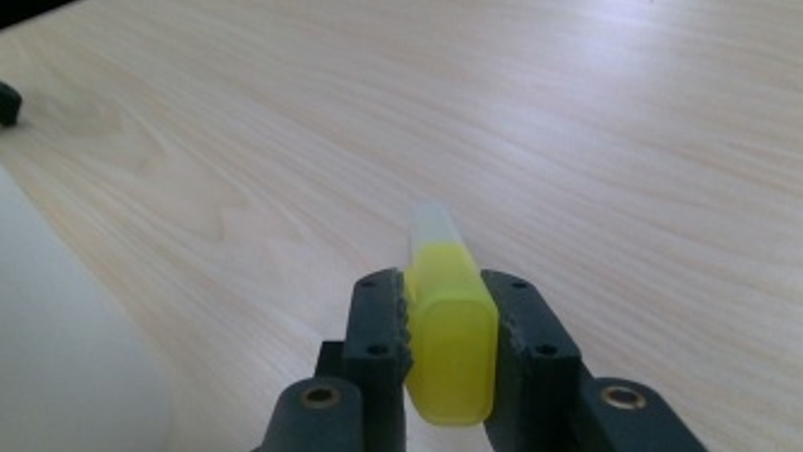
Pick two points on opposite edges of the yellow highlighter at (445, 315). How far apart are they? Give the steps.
Actual span ≈ 1.5 cm
Opposite edges: (408, 317), (499, 314)
Span in pixels = √((499 - 408)² + (317 - 314)²) = 91 px
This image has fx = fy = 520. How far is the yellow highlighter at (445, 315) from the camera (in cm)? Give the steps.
Depth = focal length × actual span / span in pixels = 520 × 1.5 / 91 = 8.6 cm
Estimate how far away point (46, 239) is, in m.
0.127
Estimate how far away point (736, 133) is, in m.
0.243
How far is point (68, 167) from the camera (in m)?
0.286
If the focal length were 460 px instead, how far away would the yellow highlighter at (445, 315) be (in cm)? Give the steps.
Depth = focal length × actual span / span in pixels = 460 × 1.5 / 91 = 7.6 cm
